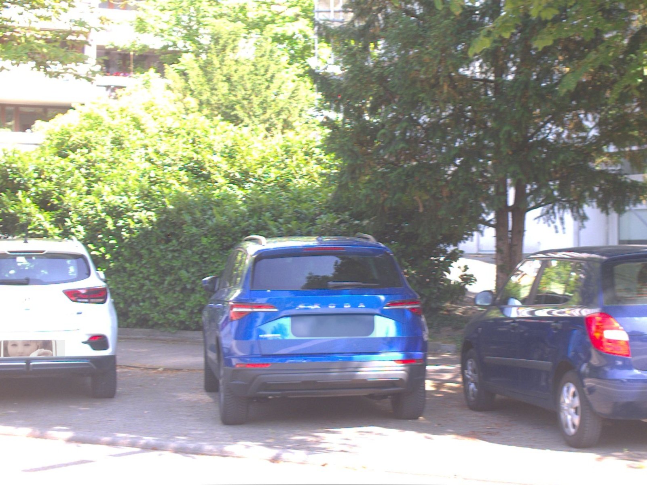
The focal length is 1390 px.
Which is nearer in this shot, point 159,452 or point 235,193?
point 159,452

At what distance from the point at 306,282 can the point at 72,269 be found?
3.07 meters

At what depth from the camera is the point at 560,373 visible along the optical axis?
1067cm

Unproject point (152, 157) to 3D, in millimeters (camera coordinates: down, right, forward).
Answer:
(-1465, -2986, 24125)

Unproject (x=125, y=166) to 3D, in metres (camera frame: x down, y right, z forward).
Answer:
(-1.29, -3.38, 23.61)

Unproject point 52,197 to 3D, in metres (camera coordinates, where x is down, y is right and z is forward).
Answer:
(-0.74, -4.43, 22.63)

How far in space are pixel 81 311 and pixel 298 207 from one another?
719 cm

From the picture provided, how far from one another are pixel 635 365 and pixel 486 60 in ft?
21.2

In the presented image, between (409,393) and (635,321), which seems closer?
(635,321)

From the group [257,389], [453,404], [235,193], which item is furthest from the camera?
[235,193]

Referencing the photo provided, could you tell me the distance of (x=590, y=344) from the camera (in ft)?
33.2

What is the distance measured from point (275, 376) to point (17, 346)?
3.23 m

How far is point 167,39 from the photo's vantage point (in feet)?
177

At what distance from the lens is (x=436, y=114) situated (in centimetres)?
1633

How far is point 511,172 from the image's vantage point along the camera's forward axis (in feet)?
53.8

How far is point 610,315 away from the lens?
32.8ft

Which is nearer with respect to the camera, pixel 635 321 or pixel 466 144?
pixel 635 321

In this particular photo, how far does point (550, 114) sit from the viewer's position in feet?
51.5

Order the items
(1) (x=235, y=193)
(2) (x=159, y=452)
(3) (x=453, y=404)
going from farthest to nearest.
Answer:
1. (1) (x=235, y=193)
2. (3) (x=453, y=404)
3. (2) (x=159, y=452)

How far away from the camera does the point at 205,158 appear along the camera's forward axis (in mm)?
23977

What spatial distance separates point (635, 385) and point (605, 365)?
26 cm

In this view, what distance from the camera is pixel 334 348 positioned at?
11.3 meters

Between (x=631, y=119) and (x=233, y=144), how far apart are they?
9443 mm
